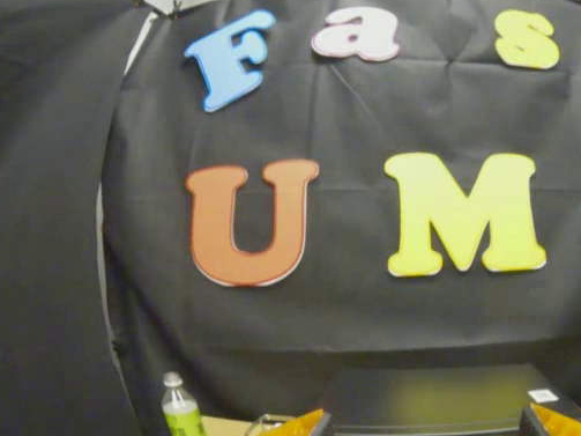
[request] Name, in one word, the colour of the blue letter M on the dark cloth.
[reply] Yellow
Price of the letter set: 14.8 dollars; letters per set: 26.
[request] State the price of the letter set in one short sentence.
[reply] The letter set costs 14.8 dollars.
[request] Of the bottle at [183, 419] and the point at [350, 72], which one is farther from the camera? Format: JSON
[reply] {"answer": "point at [350, 72]"}
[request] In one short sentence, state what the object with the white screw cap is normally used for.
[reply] It is normally used for holding a drink.
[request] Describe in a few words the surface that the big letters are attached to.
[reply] A dark hanging cloth
